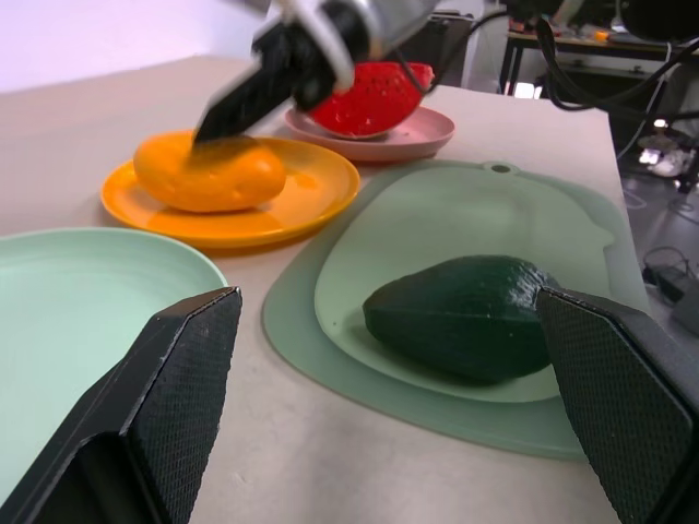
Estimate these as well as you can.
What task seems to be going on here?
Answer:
Robot grippers seem to be picking up or sorting produce-like items on a table.
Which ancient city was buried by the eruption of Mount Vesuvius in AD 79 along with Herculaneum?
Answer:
Pompeii
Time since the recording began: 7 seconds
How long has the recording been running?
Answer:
7 seconds
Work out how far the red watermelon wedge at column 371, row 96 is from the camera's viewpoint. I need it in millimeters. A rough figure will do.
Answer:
461
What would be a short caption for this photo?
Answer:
Robot grippers over a table of toy-like produce
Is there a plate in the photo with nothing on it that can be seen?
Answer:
Yes, there is
